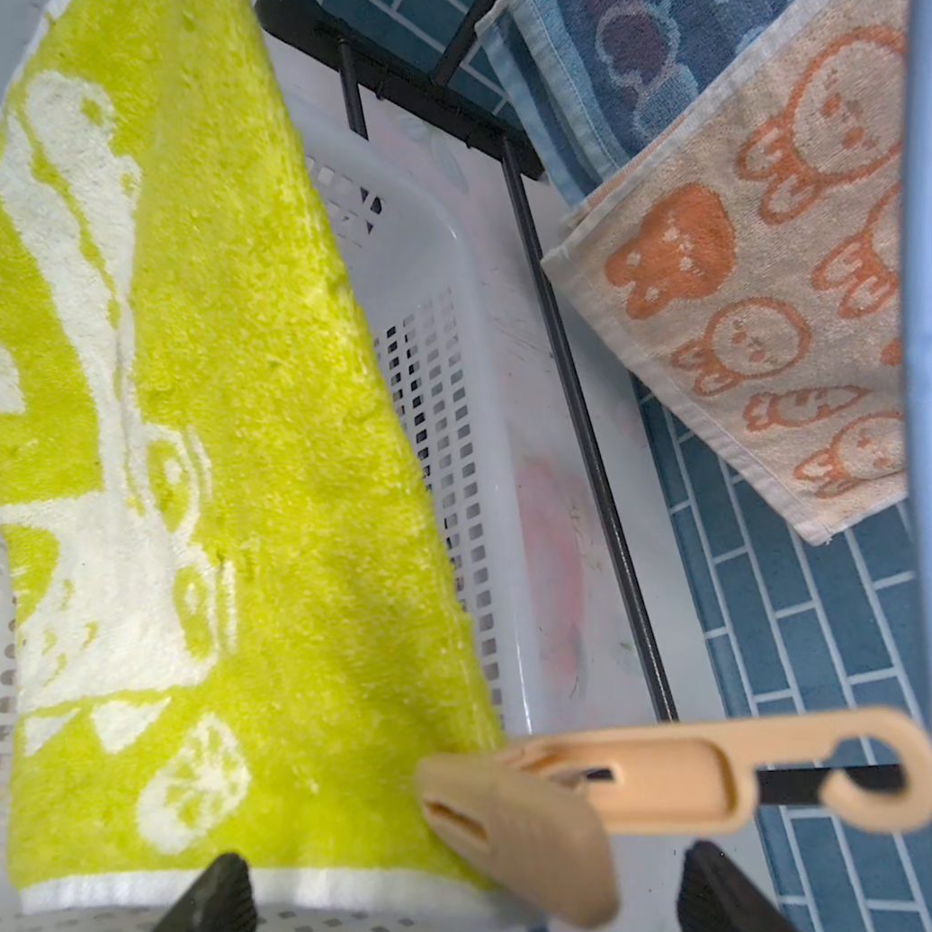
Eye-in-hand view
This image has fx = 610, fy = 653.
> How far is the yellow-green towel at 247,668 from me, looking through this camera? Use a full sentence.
The range from the camera to the yellow-green towel is 17.9 cm.
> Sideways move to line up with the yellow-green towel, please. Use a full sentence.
The horizontal offset in the image from the tool tip to the yellow-green towel is 6.2 cm left.
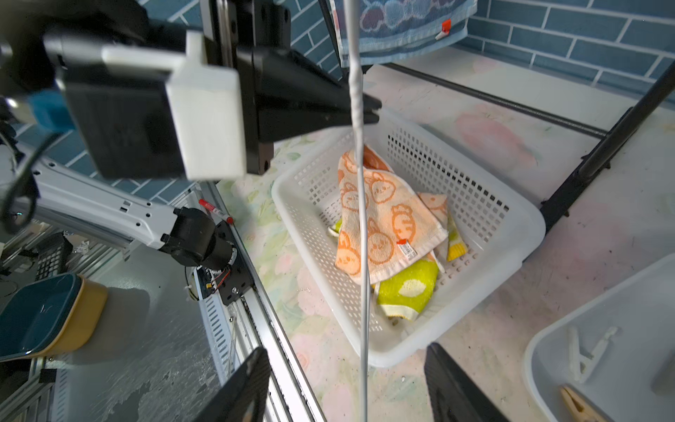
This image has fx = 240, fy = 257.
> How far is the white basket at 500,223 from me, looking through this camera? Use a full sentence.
The range from the camera to the white basket at 500,223 is 32.2 cm.
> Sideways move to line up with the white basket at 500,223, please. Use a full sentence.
The horizontal offset in the image from the tool tip to the white basket at 500,223 is 21.4 cm right.
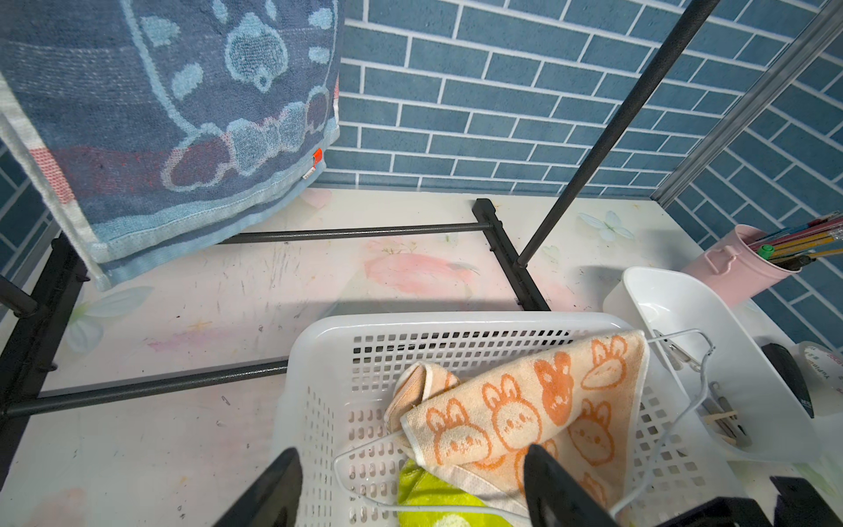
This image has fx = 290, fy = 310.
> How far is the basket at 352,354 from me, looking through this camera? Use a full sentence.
The range from the camera to the basket at 352,354 is 26.7 cm.
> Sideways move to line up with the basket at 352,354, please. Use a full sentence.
The horizontal offset in the image from the tool tip to the basket at 352,354 is 5.4 cm left.
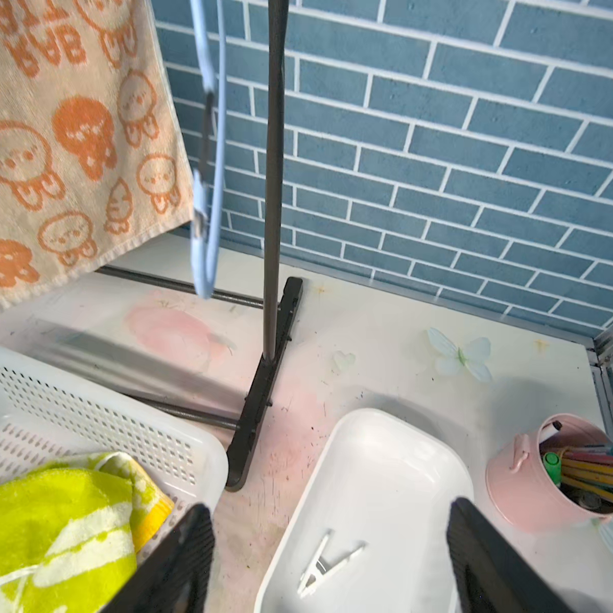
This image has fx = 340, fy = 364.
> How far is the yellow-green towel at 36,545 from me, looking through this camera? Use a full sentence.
The range from the camera to the yellow-green towel at 36,545 is 32.0 cm.
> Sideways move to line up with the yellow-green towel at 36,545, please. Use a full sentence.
The horizontal offset in the image from the tool tip to the yellow-green towel at 36,545 is 26.9 cm left.
